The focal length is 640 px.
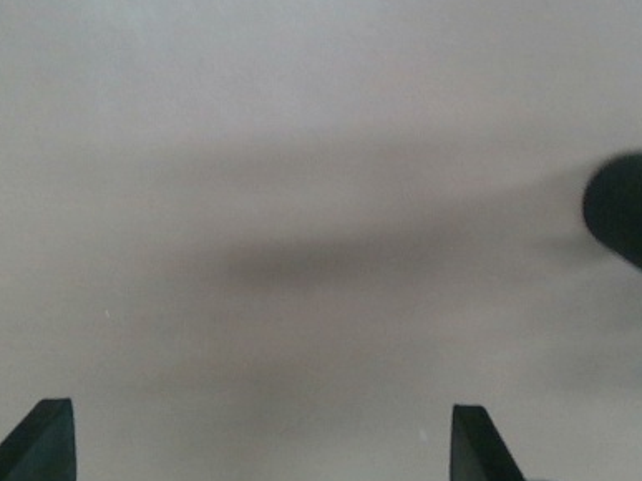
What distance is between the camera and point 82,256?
56.2 cm

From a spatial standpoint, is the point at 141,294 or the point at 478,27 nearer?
the point at 478,27

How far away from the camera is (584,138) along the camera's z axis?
559 mm

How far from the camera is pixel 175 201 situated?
55.2 centimetres

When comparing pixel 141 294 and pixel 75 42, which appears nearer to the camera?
pixel 75 42

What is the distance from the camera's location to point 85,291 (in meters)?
0.57

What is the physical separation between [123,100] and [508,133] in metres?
0.33

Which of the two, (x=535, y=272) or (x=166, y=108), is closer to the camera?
(x=166, y=108)

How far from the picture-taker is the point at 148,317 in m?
0.58

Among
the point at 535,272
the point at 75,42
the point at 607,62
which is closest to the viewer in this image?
the point at 75,42

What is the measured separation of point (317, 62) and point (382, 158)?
0.10 m

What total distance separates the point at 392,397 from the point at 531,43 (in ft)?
1.13

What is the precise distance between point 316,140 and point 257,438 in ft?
0.96

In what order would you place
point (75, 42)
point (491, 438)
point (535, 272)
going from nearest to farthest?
point (491, 438), point (75, 42), point (535, 272)

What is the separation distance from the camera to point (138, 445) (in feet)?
2.04

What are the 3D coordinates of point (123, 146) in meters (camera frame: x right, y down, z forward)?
(-0.167, -0.079, 0.535)

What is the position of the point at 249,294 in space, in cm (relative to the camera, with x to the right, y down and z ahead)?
(-6.4, 4.7, 58.3)

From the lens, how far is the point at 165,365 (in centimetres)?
59.9

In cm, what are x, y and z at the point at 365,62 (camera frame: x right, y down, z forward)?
(3.7, -14.9, 52.6)

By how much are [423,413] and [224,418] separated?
0.19 meters

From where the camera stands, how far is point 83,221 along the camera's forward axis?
55.2 centimetres

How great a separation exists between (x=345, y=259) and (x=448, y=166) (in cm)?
12.2

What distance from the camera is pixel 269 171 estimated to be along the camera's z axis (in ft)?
1.80
